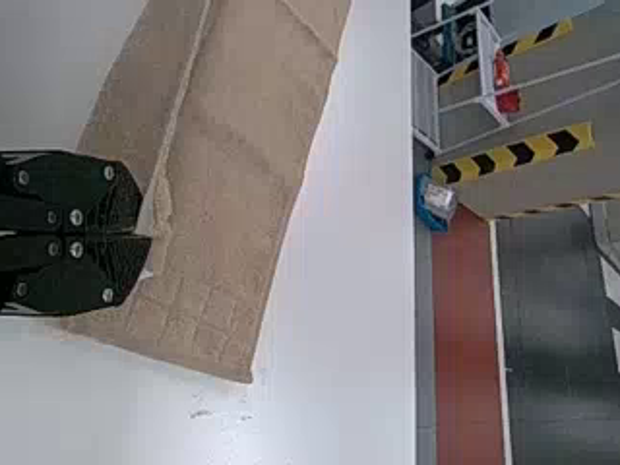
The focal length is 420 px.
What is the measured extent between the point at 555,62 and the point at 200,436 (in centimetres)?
252.5

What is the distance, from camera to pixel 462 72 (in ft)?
8.42

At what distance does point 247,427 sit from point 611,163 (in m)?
2.47

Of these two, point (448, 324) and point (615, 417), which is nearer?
point (448, 324)

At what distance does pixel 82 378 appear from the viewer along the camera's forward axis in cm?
26.8

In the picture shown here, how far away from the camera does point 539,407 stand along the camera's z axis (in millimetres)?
3163

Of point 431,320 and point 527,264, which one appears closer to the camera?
point 431,320

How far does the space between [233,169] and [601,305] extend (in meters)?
6.36

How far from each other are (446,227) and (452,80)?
0.94 m

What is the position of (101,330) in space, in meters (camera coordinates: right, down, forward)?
(-0.140, 0.066, 0.276)

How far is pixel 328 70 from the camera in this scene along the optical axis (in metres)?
0.51

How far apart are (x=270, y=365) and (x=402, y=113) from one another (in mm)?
449

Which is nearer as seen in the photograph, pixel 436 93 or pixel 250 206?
pixel 250 206

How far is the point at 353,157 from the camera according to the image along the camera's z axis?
54.0cm

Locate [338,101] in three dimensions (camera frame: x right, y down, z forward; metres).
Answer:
(0.035, -0.167, 0.538)

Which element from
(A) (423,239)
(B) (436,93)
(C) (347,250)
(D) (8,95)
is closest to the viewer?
(D) (8,95)

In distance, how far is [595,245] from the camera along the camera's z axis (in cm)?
589.4

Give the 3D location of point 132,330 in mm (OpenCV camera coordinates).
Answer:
(-126, 69, 291)

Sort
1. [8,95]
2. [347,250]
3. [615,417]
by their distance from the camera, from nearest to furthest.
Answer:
[8,95] < [347,250] < [615,417]

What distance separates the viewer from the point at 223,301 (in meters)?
0.35

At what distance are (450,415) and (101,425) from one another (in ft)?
7.43

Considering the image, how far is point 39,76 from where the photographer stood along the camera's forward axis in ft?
0.92

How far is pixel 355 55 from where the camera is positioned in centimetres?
59.1
